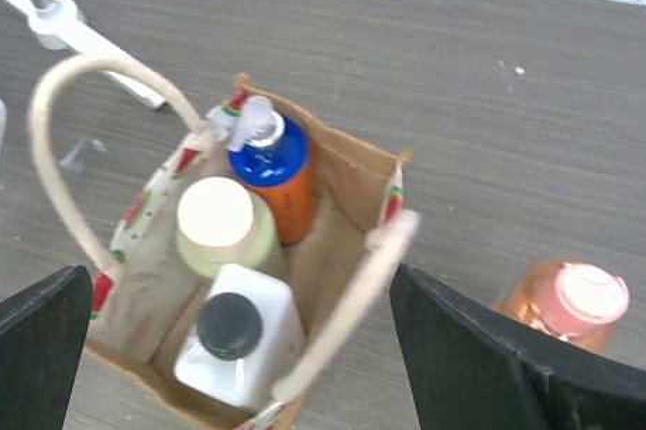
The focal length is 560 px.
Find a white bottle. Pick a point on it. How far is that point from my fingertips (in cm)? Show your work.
Where the fingertips would meet: at (239, 280), depth ≈ 14.9 cm
White bottle: at (244, 344), depth ≈ 29.0 cm
Ahead = object depth − fingertip depth = 29.0 − 14.9 = 14.1 cm
Right of the fingertips ≈ 0.1 cm
Down from the fingertips ≈ 5.1 cm
Total distance = √(ahead² + right² + down²) = √(14.1² + 0.1² + 5.1²) = 15.0 cm
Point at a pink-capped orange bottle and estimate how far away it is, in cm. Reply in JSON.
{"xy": [570, 299], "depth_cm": 25.6}
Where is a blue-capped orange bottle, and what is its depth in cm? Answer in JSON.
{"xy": [270, 157], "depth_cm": 37.6}
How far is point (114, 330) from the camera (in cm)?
39.3
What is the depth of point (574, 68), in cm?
52.6
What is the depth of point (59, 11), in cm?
60.7
